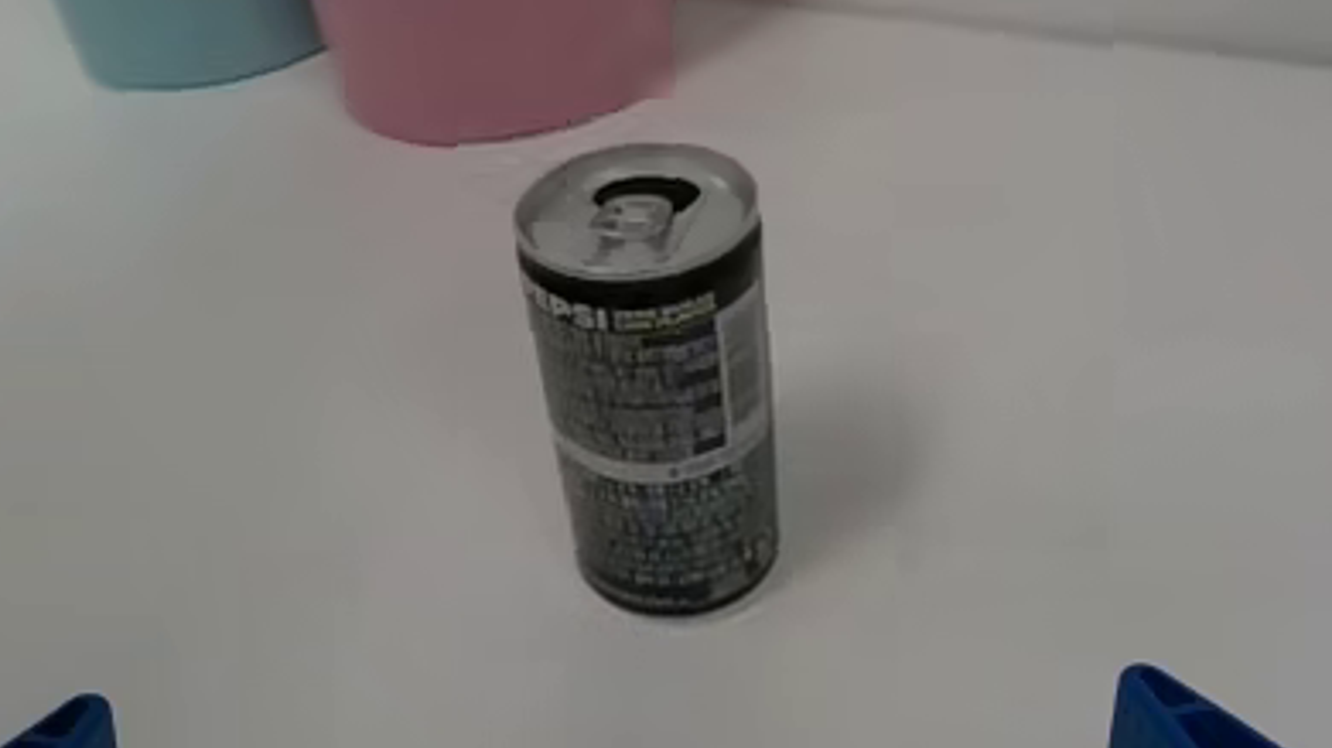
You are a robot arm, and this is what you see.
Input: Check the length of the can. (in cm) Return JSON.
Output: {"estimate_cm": 11.2}
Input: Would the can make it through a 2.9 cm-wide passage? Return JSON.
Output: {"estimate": false}
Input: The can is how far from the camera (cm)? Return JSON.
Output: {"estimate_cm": 27.9}
